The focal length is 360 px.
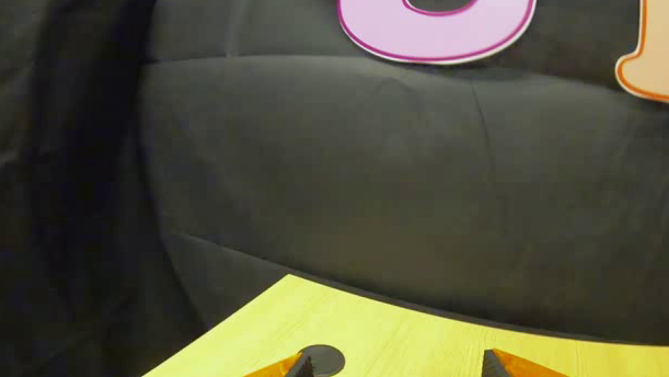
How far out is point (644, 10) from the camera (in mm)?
205

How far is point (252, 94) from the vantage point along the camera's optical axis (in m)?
0.45

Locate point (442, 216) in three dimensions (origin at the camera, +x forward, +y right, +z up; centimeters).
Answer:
(37.8, 12.2, -3.6)

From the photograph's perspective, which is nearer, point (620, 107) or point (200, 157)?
point (620, 107)

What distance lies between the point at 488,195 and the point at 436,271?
0.13 meters

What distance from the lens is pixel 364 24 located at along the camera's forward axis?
0.38 metres

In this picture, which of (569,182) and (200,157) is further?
(200,157)

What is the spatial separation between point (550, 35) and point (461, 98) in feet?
0.42

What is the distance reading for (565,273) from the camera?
335 millimetres

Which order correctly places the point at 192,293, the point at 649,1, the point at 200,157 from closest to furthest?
the point at 649,1
the point at 200,157
the point at 192,293

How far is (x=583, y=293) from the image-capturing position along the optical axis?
13.00 inches

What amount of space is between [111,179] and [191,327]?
453 millimetres

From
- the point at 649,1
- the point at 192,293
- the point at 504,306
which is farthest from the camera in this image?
the point at 192,293

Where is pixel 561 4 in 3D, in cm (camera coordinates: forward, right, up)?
(26.2, 22.8, 22.9)

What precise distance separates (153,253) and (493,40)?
78.5cm

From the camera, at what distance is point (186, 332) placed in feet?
2.57

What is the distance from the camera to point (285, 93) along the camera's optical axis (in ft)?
1.39

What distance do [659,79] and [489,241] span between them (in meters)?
0.29

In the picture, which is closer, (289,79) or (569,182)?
(569,182)

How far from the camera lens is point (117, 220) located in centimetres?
62.7

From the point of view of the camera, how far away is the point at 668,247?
259mm

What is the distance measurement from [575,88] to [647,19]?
13.4 centimetres

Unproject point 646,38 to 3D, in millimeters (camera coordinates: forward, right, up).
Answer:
(213, 306, 182)
